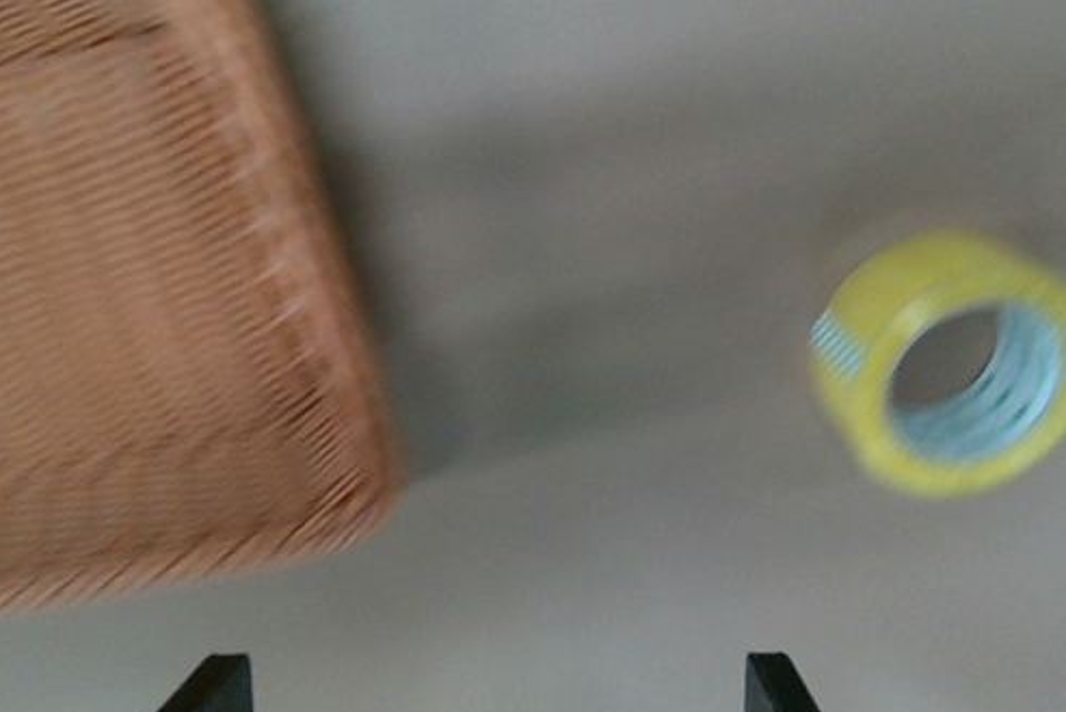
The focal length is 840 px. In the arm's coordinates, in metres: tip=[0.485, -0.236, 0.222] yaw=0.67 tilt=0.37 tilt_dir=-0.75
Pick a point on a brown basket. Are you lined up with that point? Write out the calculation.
Brown basket: at (72, 260)
Spot straight below the gripper: (497, 269)
Offset right in the image ≈ -0.177 m
Offset up in the image ≈ 0.013 m
Image right, in the arm's axes = (cos(yaw), sin(yaw)) = (cos(0.67), sin(0.67)) = (0.784, 0.621)
Image up, in the arm's axes = (-sin(yaw), cos(yaw)) = (-0.621, 0.784)
Move = offset right * image right + offset up * image up = -0.177 * (0.784, 0.621) + 0.013 * (-0.621, 0.784) = (-0.147, -0.100) m
Target = tip + move = (0.485, -0.236) + (-0.147, -0.100) = (0.338, -0.336) m
Length of the move = sqrt((-0.147)^2 + (-0.100)^2) = 0.178 m
Lined up (within 0.02 m)? 0.178 >= 0.02, so no
